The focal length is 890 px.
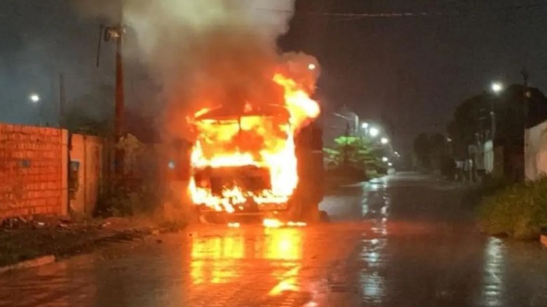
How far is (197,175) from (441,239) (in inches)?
304

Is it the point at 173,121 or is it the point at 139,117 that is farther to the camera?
the point at 139,117

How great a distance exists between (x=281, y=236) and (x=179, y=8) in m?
8.82

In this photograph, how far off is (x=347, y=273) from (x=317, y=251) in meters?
3.57

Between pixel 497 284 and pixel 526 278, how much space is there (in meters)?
0.97

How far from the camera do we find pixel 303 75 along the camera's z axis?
91.9 feet

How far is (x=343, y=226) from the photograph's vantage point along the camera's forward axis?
82.4 feet

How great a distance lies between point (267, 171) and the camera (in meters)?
25.2

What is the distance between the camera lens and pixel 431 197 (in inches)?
1844

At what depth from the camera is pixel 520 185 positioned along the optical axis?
2849 centimetres

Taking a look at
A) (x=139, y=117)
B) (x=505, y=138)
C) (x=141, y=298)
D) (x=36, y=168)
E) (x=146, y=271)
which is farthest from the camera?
(x=505, y=138)

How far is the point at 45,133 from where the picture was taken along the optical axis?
23.7 m

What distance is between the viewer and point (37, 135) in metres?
23.2

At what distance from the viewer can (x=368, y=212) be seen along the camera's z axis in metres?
32.8

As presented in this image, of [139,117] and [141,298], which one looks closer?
[141,298]

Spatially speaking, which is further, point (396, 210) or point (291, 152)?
point (396, 210)

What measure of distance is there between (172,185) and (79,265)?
12641mm

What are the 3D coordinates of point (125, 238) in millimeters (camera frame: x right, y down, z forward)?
(-3503, 1997, 20885)

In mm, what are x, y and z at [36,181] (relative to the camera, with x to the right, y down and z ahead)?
(-6154, 738, 22974)

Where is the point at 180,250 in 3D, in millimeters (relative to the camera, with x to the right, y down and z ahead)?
(-1950, 2026, 18453)

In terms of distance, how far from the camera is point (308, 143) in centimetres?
2740

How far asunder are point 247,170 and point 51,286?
12.3 metres

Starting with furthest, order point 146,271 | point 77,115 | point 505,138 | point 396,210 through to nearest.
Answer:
point 505,138 > point 77,115 > point 396,210 > point 146,271
